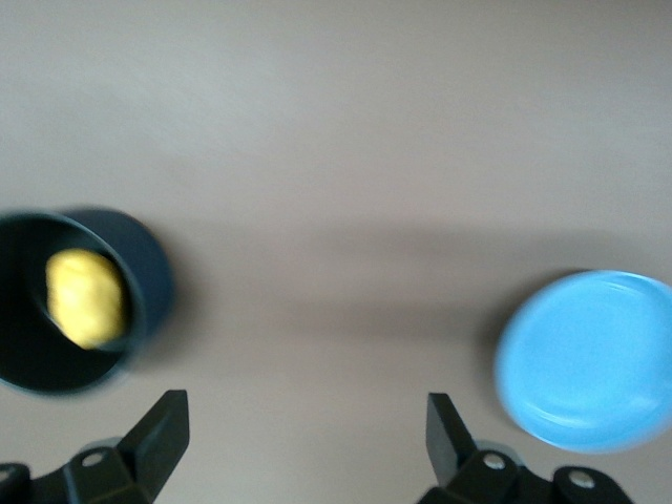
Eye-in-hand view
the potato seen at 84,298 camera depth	37.5 cm
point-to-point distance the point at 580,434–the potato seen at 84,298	52.3 cm
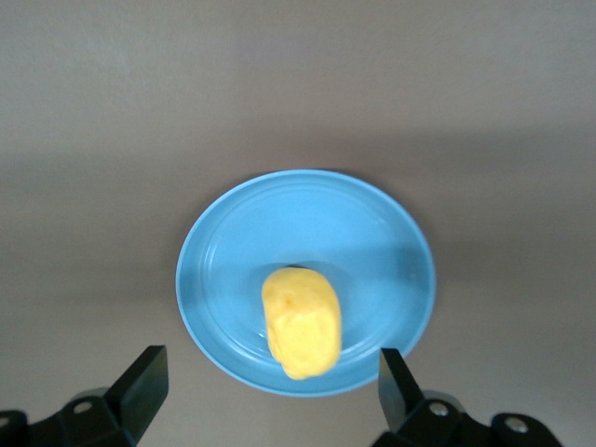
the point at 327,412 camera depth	34.8 cm
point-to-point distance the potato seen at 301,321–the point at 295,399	13.0 cm
